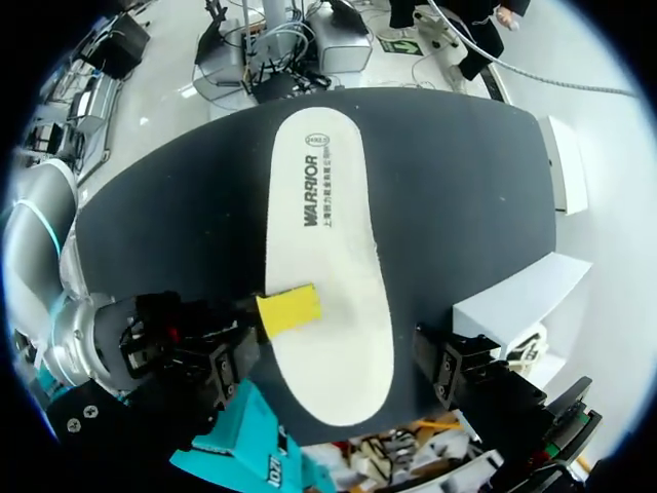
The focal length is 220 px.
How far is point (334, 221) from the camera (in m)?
0.139
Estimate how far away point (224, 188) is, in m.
0.260
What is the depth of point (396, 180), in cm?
28.4
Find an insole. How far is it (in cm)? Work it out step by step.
Location: (336, 359)
Endpoints: (266, 275), (377, 259)
Size in pixels = √((377 - 266)² + (275 - 259)²) = 112 px
Real size ≈ 7.2 cm
Depth = focal length × real size / size in pixels = 220 × 7.2 / 112 = 14.1 cm
